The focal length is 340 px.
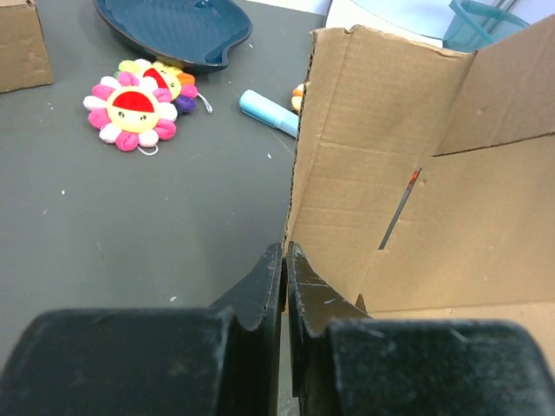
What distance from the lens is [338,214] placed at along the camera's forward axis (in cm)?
20.2

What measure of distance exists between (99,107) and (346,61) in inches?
7.86

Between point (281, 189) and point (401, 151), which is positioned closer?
point (401, 151)

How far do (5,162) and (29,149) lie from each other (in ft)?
0.057

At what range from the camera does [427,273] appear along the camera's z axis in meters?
0.240

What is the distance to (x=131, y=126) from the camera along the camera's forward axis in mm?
264

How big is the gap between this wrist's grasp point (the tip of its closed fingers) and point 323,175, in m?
0.059

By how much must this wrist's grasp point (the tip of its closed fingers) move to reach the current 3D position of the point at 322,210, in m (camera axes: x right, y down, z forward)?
(0.022, -0.018, 0.048)

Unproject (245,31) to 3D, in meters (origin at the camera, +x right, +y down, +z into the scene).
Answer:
(-0.041, -0.201, 0.382)

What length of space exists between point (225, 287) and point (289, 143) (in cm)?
16.6

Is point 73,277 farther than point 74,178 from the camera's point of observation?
No

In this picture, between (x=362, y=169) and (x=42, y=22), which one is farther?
(x=42, y=22)

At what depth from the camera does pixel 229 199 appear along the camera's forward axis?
0.274 m

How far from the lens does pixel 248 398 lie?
2.23 inches

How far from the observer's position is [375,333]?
0.032 metres

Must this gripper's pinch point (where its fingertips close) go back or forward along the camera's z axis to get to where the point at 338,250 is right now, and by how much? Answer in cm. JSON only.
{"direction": "forward", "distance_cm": 6.3}

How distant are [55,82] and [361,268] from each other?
0.289 m

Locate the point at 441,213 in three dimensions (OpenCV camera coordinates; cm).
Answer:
(10.6, 0.3, 22.3)

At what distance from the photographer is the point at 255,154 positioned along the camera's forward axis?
313 millimetres

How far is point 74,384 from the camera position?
30 mm

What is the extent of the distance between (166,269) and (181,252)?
0.054ft

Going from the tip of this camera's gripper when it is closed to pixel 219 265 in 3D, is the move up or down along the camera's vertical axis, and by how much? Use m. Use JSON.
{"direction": "down", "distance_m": 0.021}

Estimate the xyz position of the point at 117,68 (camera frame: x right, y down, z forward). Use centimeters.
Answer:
(-15.5, -13.2, 31.6)

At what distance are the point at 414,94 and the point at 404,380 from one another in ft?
0.597

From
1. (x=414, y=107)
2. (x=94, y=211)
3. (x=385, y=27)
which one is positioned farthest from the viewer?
(x=385, y=27)

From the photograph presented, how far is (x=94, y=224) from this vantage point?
22.4cm

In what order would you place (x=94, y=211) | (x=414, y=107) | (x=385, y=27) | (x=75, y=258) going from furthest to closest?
1. (x=385, y=27)
2. (x=94, y=211)
3. (x=75, y=258)
4. (x=414, y=107)
